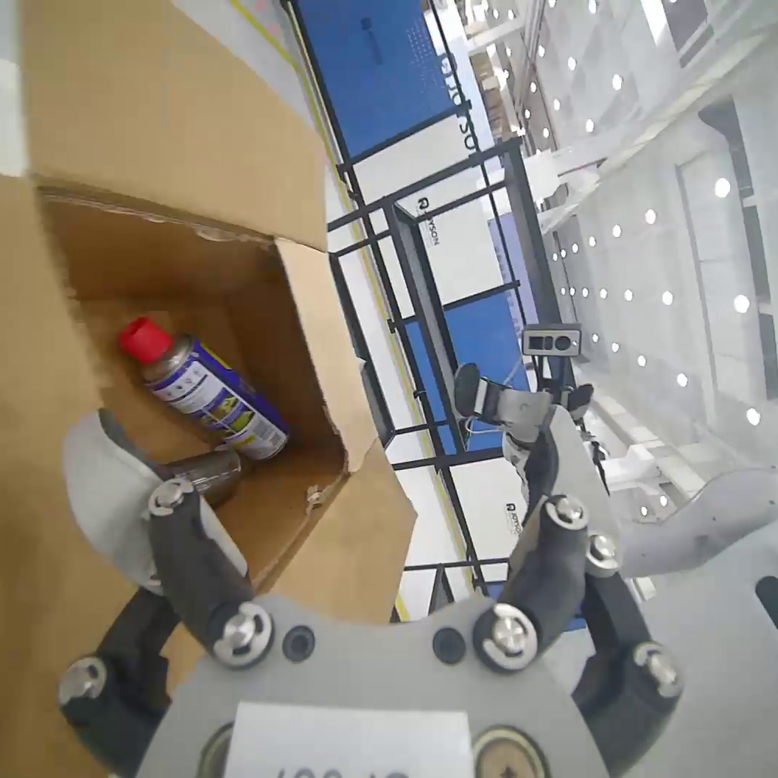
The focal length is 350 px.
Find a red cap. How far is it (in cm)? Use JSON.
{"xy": [143, 339], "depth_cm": 29.2}
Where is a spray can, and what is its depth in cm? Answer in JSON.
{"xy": [182, 371], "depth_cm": 31.1}
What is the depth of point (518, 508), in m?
3.374
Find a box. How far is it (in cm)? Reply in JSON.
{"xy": [169, 193], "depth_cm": 20.4}
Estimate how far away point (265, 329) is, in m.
0.429
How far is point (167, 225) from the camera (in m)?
0.215
